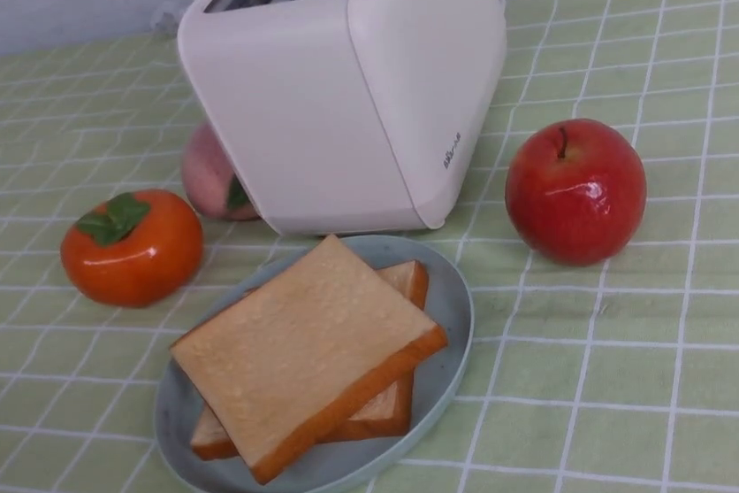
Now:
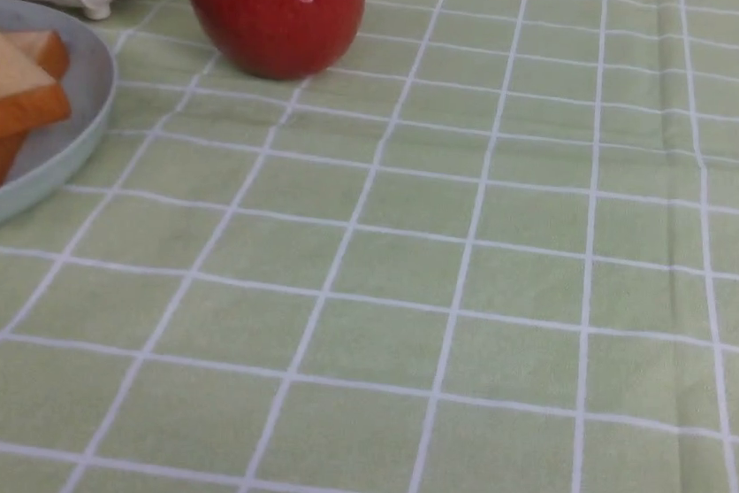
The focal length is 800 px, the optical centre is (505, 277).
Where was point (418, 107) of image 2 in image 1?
[706, 273]
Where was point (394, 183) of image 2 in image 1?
[701, 360]
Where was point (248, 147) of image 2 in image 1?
[576, 340]
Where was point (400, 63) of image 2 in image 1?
[682, 225]
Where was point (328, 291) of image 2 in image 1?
[667, 481]
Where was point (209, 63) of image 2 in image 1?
[529, 258]
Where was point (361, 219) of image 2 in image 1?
[680, 402]
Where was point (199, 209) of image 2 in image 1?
[552, 408]
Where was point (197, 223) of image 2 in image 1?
[554, 422]
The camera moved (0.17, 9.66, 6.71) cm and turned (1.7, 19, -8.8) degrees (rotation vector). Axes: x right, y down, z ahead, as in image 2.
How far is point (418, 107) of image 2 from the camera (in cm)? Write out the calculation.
Match in image 1: (706, 273)
Lens distortion: small
Without the rotation = (706, 273) rotated by (-1.7, -19, 8.8) degrees = (434, 306)
Parallax in y = 306 − 107 = 199 px
Pixels from centre = 306 − 277 = 29 px
Depth = (focal length × move down − pixels from centre × move ahead) ÷ parallax = (800 × 9.66 − 29 × 6.71) ÷ 199 = (7728 − 194.59) ÷ 199 = 7533.41 ÷ 199 = 37.9 cm
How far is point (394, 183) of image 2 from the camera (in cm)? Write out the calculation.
Match in image 1: (701, 360)
Lens distortion: small
Without the rotation = (701, 360) rotated by (-1.7, -19, 8.8) degrees = (416, 390)
Parallax in y = 390 − 183 = 207 px
Pixels from centre = 390 − 277 = 113 px
Depth = (focal length × move down − pixels from centre × move ahead) ÷ parallax = (800 × 9.66 − 113 × 6.71) ÷ 207 = (7728 − 758.23) ÷ 207 = 6969.77 ÷ 207 = 33.7 cm
